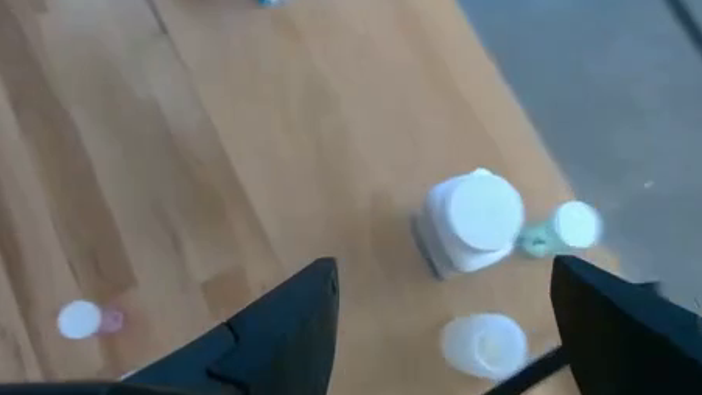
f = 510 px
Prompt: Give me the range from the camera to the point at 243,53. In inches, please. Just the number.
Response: 13.6

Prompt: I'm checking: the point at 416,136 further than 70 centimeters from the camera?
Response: no

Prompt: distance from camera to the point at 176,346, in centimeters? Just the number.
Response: 43.7

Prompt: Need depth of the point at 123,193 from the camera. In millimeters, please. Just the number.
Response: 466

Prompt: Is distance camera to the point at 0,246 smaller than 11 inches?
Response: no

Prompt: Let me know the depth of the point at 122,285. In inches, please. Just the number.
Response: 17.5

